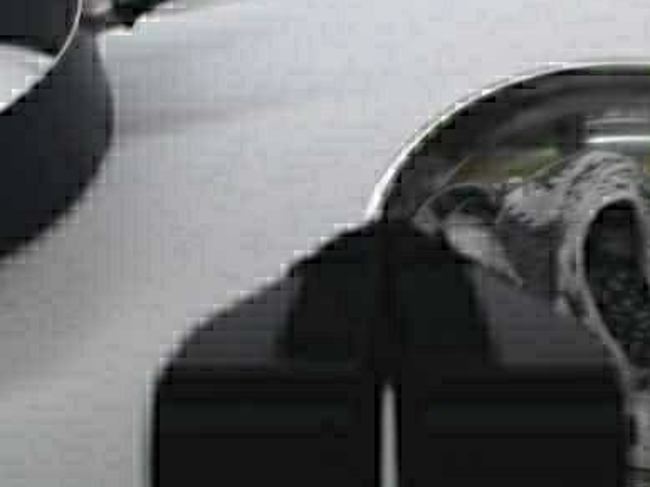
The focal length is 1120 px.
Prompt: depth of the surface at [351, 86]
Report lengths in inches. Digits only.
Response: 27.0

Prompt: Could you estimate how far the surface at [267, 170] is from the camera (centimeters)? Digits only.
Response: 64.4

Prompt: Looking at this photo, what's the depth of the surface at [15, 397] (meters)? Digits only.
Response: 0.558

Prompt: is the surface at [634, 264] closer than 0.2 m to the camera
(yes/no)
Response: No

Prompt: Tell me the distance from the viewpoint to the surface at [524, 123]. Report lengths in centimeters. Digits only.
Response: 59.4

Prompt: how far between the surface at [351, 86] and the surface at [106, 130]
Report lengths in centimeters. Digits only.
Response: 14.8

